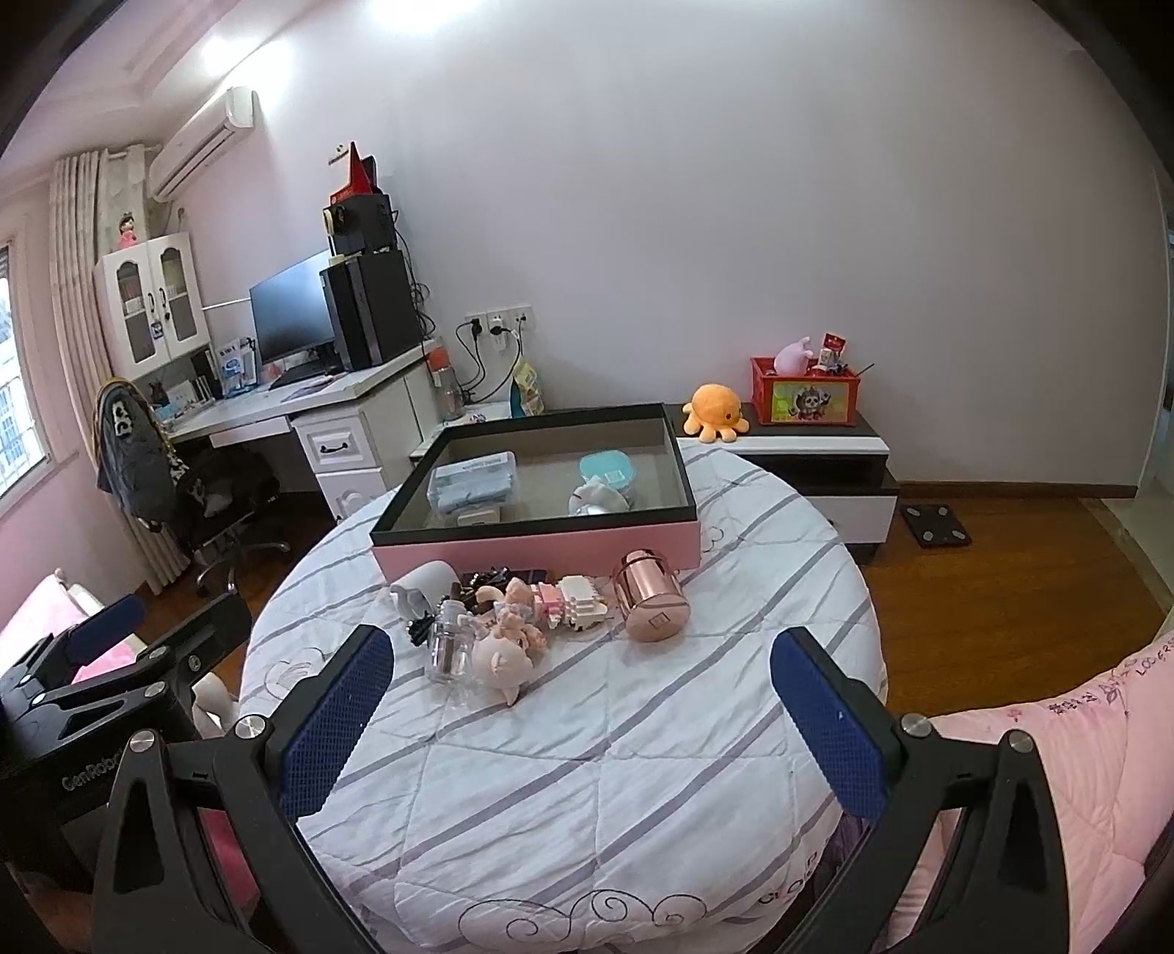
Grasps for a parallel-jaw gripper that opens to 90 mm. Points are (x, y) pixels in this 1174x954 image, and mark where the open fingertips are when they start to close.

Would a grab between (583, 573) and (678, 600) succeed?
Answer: No

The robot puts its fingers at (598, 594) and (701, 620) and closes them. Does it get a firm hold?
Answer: Yes

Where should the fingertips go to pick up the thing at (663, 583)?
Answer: [[604, 612], [690, 594]]

